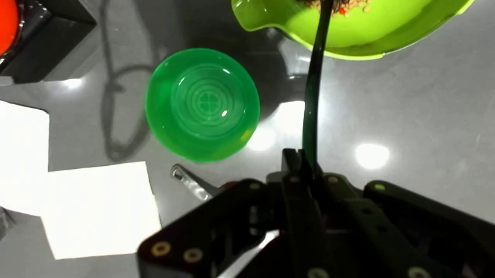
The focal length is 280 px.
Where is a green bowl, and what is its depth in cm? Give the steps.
Position in the image: (162, 127)
Edges: (150, 79), (254, 131)
Span in the image = sqrt((254 - 150)^2 + (131 - 79)^2) = 116 px
Physical span: about 11.9 cm
Depth = focal length * physical span / span in the image = 280 * 11.9 / 116 = 28.7 cm
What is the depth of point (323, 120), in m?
0.34
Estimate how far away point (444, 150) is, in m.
0.34
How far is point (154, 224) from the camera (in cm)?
39.1
